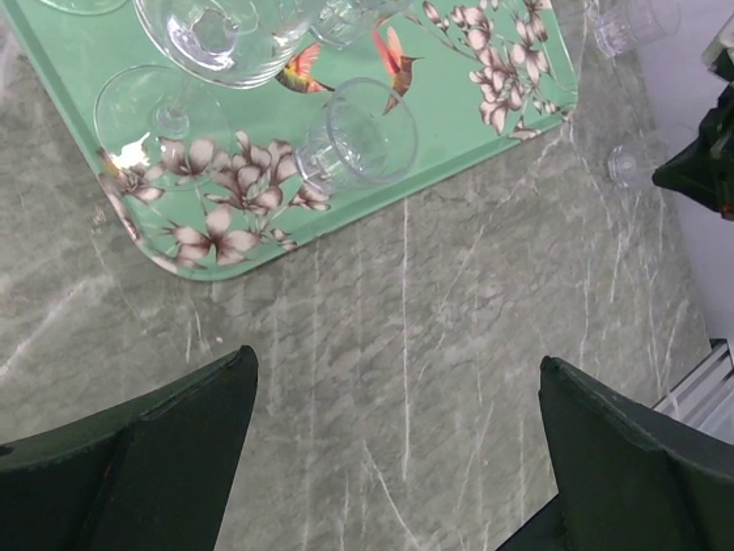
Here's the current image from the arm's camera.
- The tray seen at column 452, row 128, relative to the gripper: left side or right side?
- Right
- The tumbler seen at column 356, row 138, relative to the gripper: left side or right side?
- Left
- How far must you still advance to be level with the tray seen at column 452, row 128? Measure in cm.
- ~31.3 centimeters
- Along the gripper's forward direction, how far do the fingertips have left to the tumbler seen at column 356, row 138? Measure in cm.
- ~24.9 centimeters
